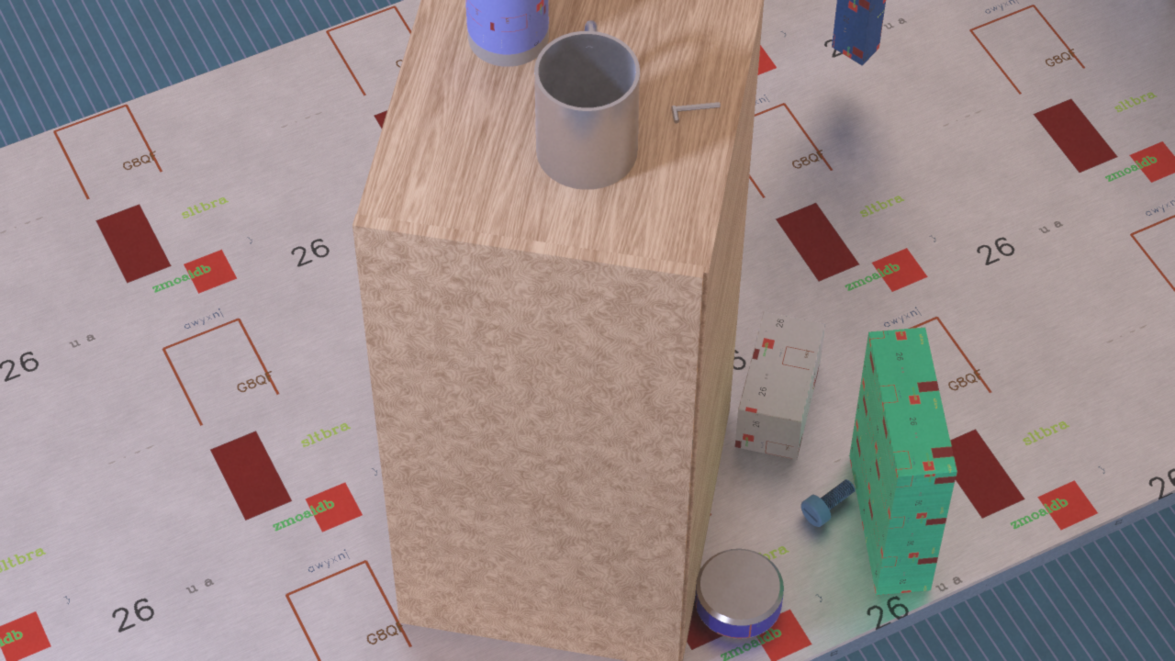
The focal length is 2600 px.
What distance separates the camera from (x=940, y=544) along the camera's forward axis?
2.48 meters

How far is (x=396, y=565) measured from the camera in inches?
96.03

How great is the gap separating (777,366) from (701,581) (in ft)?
0.80

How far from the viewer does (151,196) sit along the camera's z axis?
2.83 metres

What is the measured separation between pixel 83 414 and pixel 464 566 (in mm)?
494

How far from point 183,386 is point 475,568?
449 millimetres

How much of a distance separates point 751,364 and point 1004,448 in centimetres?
27.4

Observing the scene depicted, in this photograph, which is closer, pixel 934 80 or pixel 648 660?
pixel 648 660

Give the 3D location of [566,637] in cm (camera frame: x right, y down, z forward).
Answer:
(-2.0, 29.4, 249.1)

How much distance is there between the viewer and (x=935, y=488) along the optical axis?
2394 millimetres

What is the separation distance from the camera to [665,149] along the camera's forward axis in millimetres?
2058

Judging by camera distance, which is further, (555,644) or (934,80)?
(934,80)

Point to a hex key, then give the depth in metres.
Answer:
(691,107), 2.078 metres

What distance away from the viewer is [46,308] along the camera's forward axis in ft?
9.01

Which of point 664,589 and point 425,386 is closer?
point 425,386

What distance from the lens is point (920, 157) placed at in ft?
9.41

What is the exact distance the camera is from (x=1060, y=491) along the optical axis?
103.07 inches

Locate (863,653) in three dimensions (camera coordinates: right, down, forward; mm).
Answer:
(347, 406, 3277)
